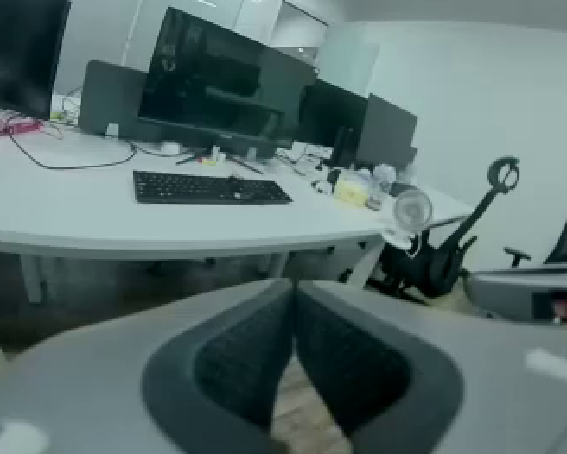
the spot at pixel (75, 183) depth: 0.50 metres
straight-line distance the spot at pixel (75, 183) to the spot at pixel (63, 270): 0.97 metres
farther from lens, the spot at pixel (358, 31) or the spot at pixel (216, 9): the spot at pixel (358, 31)
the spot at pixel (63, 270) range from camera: 1.14 metres
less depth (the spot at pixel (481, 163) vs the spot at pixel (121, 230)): the spot at pixel (121, 230)
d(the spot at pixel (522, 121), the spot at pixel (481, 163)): 0.57 metres
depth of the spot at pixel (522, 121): 1.75 metres
